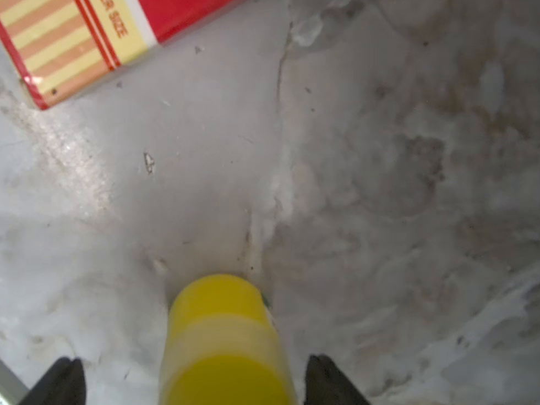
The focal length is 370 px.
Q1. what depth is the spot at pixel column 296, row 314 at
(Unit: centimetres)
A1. Roughly 12.6 centimetres from the viewpoint.

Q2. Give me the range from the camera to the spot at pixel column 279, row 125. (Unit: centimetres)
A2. The depth is 10.7 centimetres.

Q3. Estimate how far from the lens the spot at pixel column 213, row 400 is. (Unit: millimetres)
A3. Approximately 90 millimetres.

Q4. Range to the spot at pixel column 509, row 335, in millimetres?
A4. Its depth is about 142 millimetres.

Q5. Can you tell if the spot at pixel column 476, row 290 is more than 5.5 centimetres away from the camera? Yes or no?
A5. Yes

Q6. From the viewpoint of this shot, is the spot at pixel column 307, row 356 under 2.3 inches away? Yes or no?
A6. No

